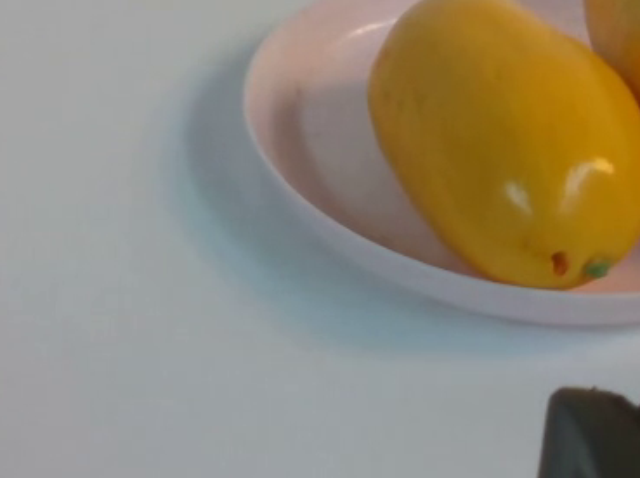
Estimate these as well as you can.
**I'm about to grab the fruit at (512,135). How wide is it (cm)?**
6.2

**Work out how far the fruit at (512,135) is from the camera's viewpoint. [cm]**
26.6

